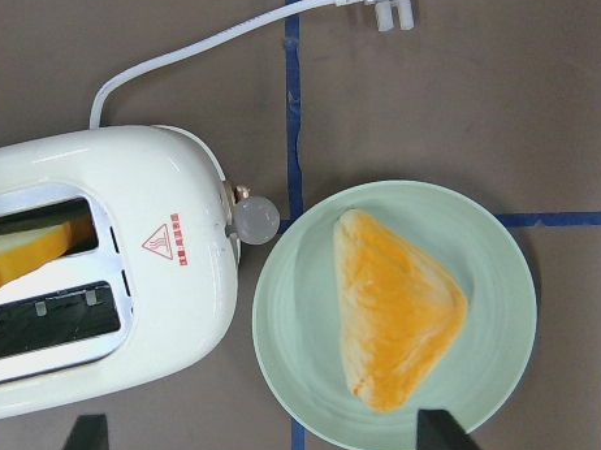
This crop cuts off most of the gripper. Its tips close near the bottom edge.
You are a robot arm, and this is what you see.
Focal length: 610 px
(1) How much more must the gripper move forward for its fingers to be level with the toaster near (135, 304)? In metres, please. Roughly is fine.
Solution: 0.13 metres
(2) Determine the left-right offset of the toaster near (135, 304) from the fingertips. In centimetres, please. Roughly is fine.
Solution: left: 5 centimetres
